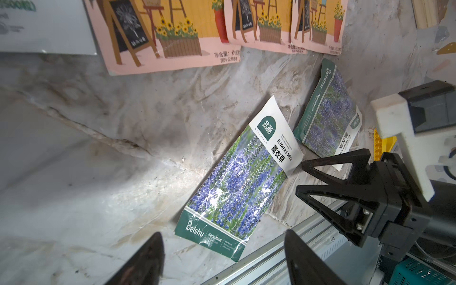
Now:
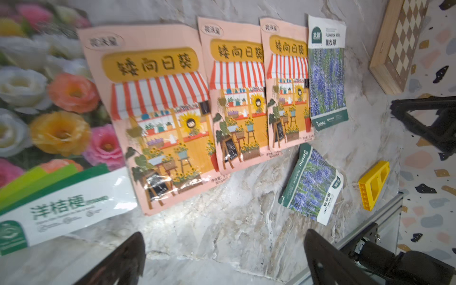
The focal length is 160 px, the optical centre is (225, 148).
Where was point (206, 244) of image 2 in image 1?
[203, 153]
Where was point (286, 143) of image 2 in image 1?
[311, 42]
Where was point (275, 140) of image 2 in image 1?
[299, 28]
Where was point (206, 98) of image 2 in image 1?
out of view
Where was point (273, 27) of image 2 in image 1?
out of view
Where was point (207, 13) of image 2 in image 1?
out of view
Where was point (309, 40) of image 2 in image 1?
out of view
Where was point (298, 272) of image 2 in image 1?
[304, 218]
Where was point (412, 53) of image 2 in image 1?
out of view
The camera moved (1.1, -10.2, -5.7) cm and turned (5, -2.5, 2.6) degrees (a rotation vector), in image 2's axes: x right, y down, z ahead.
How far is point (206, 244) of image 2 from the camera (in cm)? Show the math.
Same point in image 1: (203, 153)
Lens distortion: small, but non-square pixels can throw off triangulation
Depth by eye: about 21.6 cm
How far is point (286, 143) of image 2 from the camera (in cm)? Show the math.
Same point in image 1: (311, 42)
Lens distortion: small, but non-square pixels can throw off triangulation
Depth by eye: about 26.0 cm
